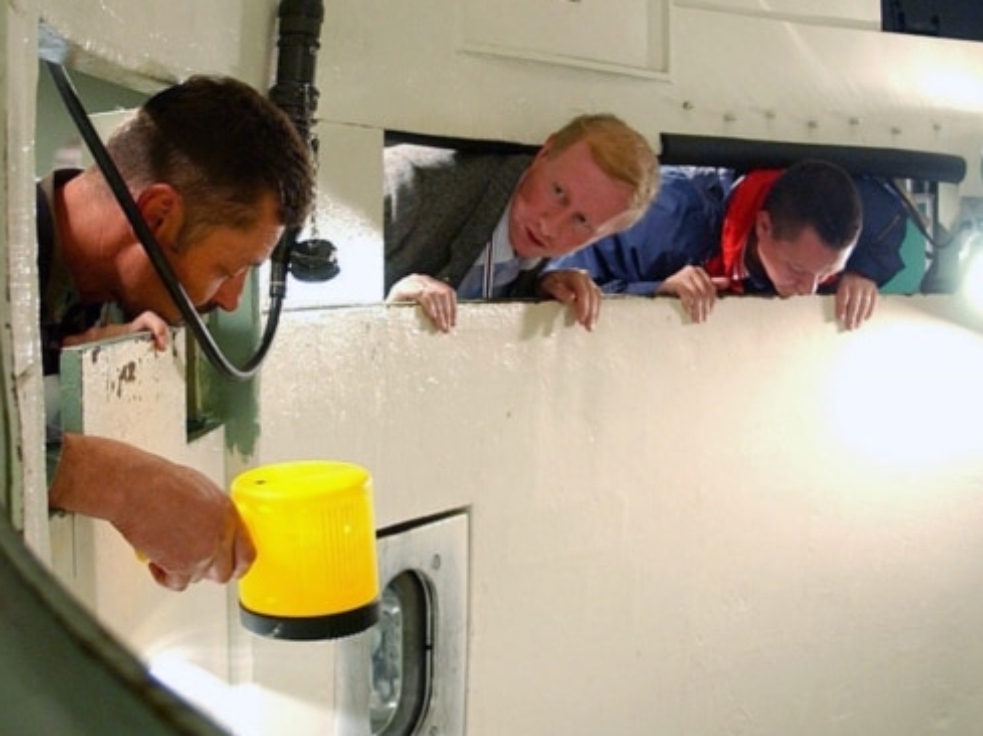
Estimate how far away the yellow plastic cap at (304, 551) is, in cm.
101.8
